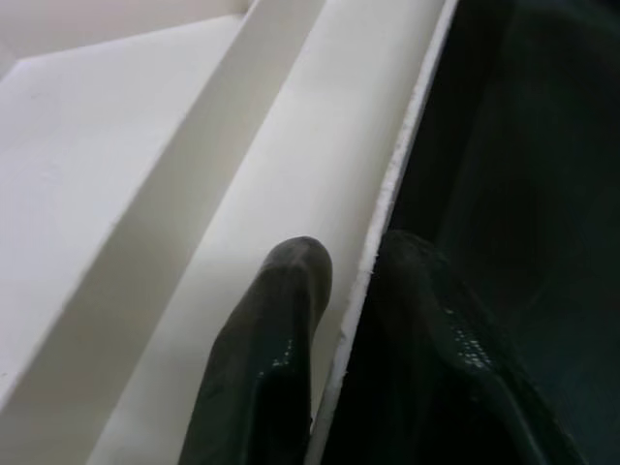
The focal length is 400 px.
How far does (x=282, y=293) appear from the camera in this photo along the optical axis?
0.226 feet

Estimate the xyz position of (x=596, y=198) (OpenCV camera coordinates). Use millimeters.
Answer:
(87, -10, 120)

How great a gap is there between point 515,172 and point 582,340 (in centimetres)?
5.4

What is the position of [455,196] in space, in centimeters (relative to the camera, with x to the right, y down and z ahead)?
(4.7, -1.1, 12.8)

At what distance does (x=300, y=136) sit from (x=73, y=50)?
201 millimetres

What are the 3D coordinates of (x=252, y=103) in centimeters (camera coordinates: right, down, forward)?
(-2.6, -5.6, 17.4)

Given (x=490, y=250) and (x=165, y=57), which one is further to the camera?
(x=165, y=57)

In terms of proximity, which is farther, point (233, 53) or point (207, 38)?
point (207, 38)

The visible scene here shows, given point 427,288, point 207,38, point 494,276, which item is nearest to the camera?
point 427,288

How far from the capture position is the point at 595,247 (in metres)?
0.113

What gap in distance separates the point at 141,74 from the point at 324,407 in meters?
0.233

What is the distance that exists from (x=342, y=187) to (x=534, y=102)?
0.074 m

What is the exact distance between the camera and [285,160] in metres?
0.170

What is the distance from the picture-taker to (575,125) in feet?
0.432

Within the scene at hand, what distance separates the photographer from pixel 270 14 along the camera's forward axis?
170 mm

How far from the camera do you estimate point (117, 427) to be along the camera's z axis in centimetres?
13.3

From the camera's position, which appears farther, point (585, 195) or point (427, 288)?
point (585, 195)

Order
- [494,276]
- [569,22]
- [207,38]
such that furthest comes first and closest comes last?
[207,38], [569,22], [494,276]

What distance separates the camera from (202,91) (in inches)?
5.80

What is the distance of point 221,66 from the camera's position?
0.156m

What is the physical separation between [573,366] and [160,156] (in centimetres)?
13.7

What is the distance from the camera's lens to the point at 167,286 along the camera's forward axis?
0.150 metres

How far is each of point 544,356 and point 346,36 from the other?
16.0 centimetres
